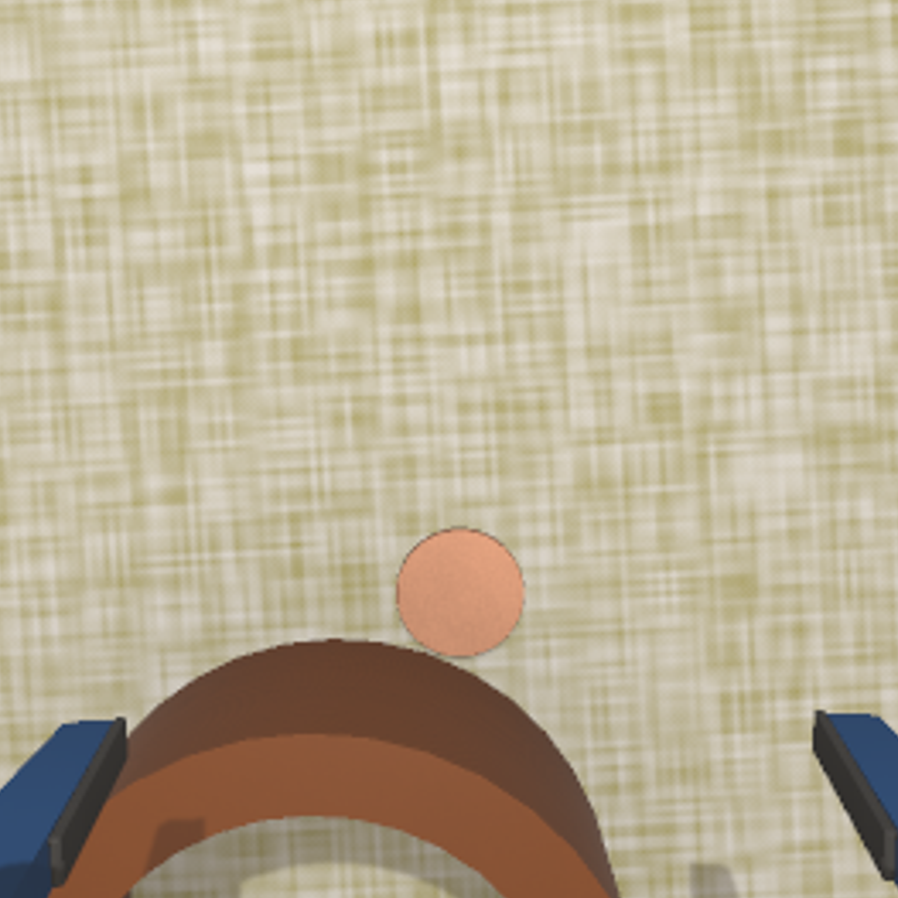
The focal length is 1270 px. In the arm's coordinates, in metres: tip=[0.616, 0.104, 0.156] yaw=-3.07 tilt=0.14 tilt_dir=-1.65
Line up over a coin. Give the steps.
Coin: at (459, 592)
Where the gripper would land: (452, 526)
Gap right in the image ≈ 0.001 m
Gap up in the image ≈ -0.012 m
Image right, in the arm's axes = (cos(yaw), sin(yaw)) = (cos(-3.07), sin(-3.07)) = (-0.997, -0.072)
Image up, in the arm's axes = (-sin(yaw), cos(yaw)) = (0.072, -0.997)
Move = gap right × image right + gap up × image up = 0.001 × (-0.997, -0.072) + (-0.012) × (0.072, -0.997) = (-0.002, 0.012) m
Target = tip + move = (0.616, 0.104) + (-0.002, 0.012) = (0.614, 0.116) m
Distance to move = √((-0.002)² + 0.012²) = 0.012 m
Already lined up (within 0.02 m)? 0.012 < 0.02, so yes
